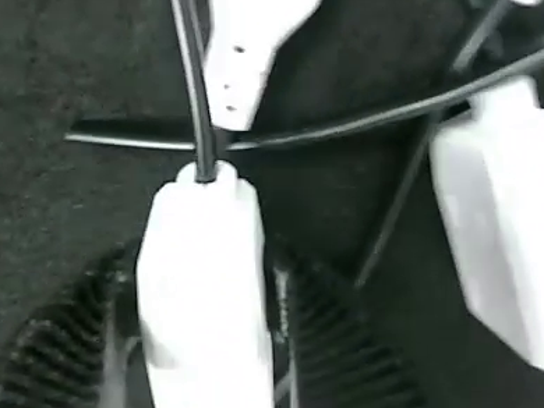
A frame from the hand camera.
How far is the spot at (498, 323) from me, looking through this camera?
About 138 mm.
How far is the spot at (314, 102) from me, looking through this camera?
About 132 mm.
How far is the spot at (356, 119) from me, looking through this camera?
About 123 mm.
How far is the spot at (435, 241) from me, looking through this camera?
About 151 mm.
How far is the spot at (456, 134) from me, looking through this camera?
About 125 mm.
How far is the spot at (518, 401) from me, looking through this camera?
About 175 mm.
